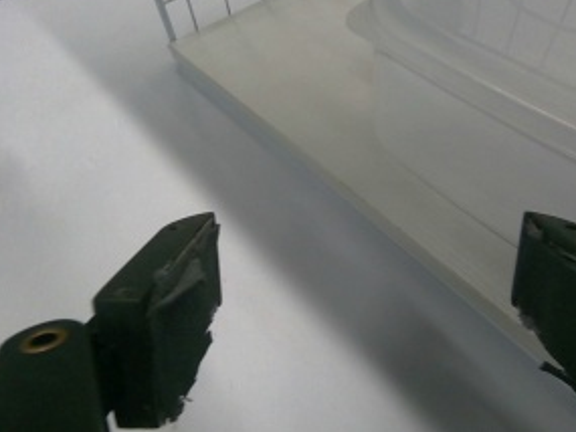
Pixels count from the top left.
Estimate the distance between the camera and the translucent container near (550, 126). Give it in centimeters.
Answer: The depth is 10.6cm.
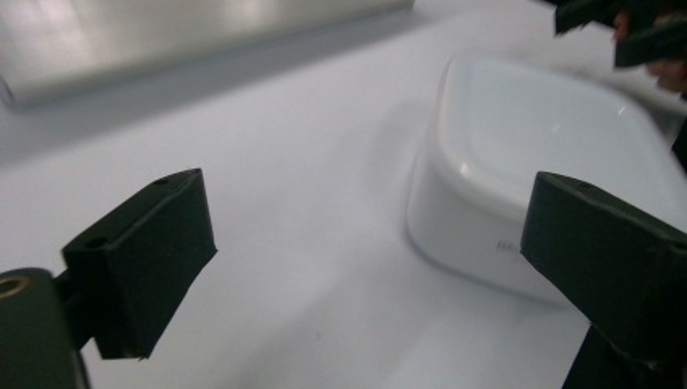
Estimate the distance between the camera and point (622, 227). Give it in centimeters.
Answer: The depth is 6.7cm.
